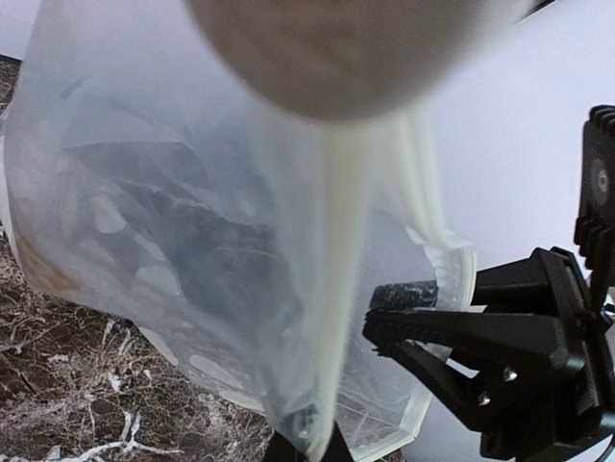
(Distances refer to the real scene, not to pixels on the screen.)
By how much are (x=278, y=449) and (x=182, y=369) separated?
22.2 centimetres

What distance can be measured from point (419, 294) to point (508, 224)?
45.0 cm

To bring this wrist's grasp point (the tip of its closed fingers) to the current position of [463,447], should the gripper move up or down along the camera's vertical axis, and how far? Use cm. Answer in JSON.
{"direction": "down", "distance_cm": 32.5}

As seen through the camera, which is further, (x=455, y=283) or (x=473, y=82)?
(x=473, y=82)

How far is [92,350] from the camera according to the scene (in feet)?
0.67

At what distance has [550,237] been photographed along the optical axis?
423 mm

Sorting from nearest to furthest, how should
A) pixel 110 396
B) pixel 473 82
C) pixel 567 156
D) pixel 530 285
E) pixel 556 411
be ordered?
pixel 556 411, pixel 530 285, pixel 110 396, pixel 567 156, pixel 473 82

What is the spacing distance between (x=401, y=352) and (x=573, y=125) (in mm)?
552

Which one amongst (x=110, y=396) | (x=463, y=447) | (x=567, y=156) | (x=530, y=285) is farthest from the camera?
(x=463, y=447)

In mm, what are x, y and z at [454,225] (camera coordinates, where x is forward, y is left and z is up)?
(520, -264, 11)

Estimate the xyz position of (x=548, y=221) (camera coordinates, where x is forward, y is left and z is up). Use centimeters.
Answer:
(42.6, -40.1, 1.7)

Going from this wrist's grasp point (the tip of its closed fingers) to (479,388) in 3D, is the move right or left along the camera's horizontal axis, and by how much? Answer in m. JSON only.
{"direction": "right", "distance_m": 0.076}

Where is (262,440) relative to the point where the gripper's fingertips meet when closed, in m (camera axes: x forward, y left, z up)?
(0.185, 0.038, -0.149)

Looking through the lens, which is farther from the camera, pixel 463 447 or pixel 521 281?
pixel 463 447

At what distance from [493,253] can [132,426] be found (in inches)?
21.09

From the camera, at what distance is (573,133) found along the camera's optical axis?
40.4 centimetres

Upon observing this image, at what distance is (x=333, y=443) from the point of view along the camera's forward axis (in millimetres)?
65

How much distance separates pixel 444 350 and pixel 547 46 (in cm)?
63.1

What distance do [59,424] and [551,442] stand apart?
270mm

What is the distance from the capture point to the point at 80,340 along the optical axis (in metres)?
0.20

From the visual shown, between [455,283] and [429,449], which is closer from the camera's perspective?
[455,283]

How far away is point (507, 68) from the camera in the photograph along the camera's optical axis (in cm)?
47.1

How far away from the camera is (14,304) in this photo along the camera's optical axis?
6.61 inches

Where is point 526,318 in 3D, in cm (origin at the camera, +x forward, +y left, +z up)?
(10.1, -8.6, -3.2)

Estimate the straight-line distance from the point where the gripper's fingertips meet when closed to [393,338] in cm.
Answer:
5.3

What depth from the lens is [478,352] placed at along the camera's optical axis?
0.352 ft

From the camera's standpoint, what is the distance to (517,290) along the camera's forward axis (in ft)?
0.38
